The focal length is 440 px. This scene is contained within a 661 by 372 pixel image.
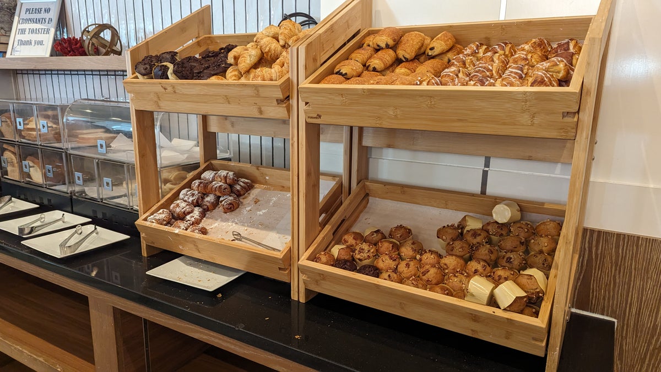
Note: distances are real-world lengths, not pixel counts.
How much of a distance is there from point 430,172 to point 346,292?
61 centimetres

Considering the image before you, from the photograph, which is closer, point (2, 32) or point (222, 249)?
point (222, 249)

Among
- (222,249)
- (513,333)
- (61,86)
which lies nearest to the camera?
(513,333)

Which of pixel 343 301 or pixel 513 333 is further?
pixel 343 301

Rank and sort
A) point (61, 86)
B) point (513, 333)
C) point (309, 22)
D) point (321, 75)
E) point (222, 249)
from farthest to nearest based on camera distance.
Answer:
point (61, 86) → point (309, 22) → point (222, 249) → point (321, 75) → point (513, 333)

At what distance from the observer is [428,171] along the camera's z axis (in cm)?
167

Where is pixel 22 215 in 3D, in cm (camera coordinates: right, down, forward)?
(-171, 16, 243)

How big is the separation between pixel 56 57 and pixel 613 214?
299 cm

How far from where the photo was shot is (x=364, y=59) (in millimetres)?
1389

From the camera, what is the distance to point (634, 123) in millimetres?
1419

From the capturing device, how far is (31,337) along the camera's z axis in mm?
2111

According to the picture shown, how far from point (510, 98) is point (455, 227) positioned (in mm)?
577

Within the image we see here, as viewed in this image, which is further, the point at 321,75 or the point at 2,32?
the point at 2,32

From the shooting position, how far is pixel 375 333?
1.29 meters

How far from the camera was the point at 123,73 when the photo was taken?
8.92ft

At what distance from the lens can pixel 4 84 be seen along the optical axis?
11.0 feet

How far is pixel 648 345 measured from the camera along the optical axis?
1.52 meters

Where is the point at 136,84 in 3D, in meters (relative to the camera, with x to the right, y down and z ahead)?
(-0.70, -0.37, 1.57)

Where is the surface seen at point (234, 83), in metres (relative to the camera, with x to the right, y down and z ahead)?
(-0.29, -0.31, 1.33)

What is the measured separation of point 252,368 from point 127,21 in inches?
84.4

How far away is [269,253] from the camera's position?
4.71ft

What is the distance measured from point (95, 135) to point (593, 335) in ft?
7.78

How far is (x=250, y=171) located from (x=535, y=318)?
1360 mm
